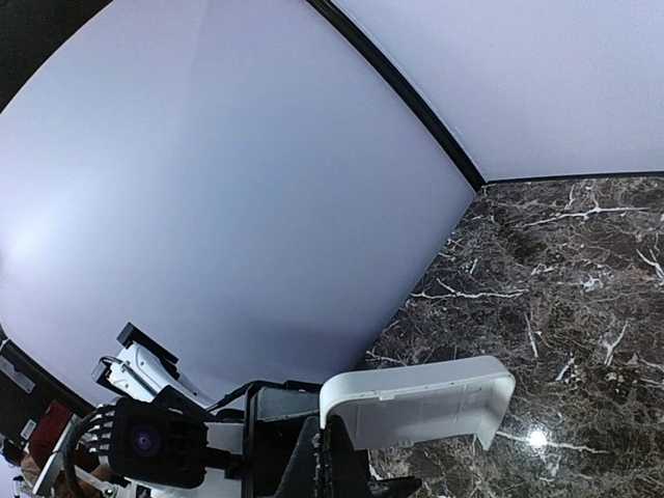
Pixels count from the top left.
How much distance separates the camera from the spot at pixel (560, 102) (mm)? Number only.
517
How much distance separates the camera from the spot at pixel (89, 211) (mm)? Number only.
565
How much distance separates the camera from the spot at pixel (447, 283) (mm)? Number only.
707
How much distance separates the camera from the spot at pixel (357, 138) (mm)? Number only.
769
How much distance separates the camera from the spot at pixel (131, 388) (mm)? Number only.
356
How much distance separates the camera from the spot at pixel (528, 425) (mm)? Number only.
373
